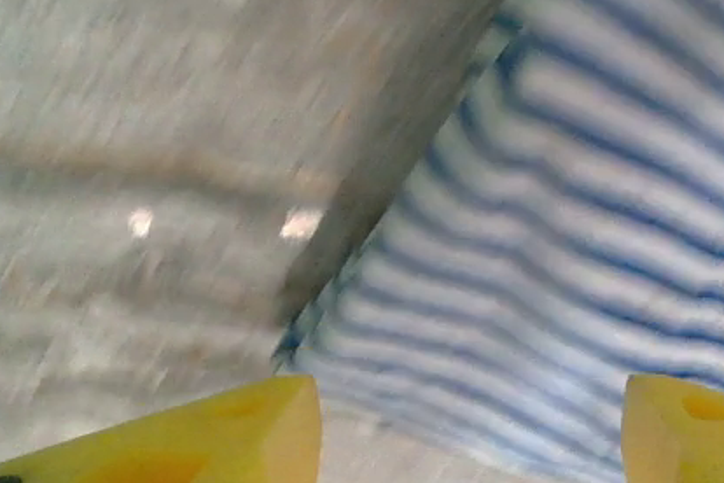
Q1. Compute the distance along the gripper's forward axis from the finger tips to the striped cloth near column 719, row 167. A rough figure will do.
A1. In the gripper's forward direction, the gap from the tips to the striped cloth near column 719, row 167 measures 7 centimeters.

